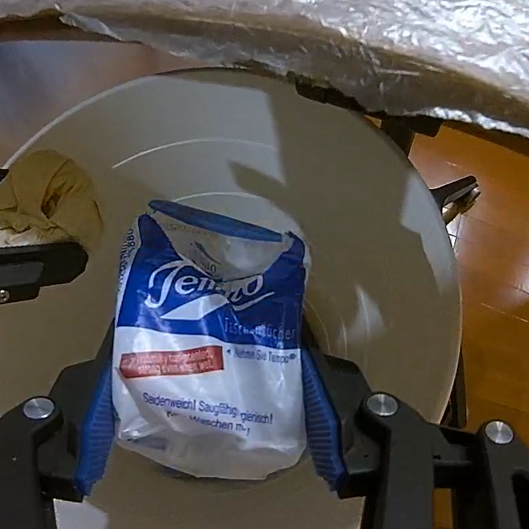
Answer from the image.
Prompt: Quick one: is the blue-and-white tissue pack under 9.2 cm wide? Reply YES or NO.
Response: YES

